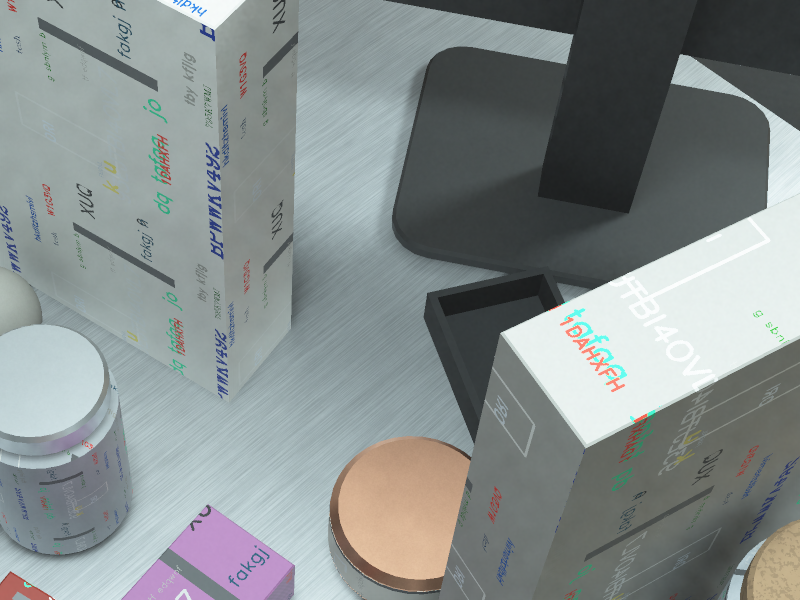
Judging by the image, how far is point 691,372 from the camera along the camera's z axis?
0.482 m

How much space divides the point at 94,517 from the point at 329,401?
148 millimetres

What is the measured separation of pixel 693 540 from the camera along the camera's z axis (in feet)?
2.032

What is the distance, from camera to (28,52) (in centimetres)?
65.1

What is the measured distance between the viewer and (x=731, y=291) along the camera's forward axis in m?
0.502

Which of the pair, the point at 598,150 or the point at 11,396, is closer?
the point at 11,396

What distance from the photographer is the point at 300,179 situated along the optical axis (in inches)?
34.76

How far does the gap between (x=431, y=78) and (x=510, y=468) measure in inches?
17.65

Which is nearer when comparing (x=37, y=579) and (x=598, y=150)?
(x=37, y=579)

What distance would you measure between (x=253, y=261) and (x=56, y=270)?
5.30 inches

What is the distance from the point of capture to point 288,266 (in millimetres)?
767

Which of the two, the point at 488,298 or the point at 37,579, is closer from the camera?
the point at 37,579

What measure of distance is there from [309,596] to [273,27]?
0.938 ft

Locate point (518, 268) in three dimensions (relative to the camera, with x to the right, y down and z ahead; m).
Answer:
(0.068, -0.018, 0.846)

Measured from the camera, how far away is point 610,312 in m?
0.493

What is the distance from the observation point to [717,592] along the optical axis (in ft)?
2.357

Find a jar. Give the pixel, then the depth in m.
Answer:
[60, 441], 0.646 m

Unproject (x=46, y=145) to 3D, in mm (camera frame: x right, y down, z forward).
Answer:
(-169, -74, 701)
